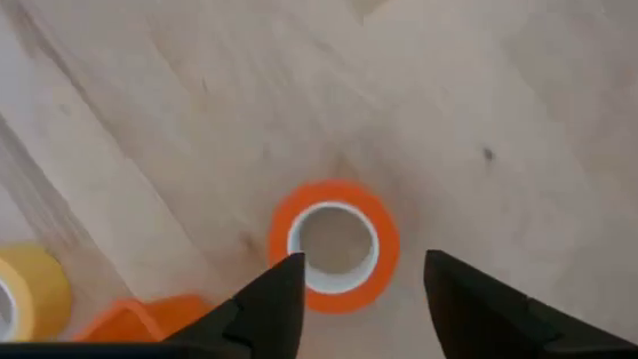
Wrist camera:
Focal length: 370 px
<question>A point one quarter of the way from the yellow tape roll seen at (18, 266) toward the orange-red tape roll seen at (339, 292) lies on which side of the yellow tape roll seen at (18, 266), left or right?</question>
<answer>right</answer>
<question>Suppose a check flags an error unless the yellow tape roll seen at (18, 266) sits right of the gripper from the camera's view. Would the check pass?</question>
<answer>no</answer>
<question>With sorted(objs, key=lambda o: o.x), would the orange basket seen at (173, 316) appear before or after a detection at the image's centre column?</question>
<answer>before</answer>
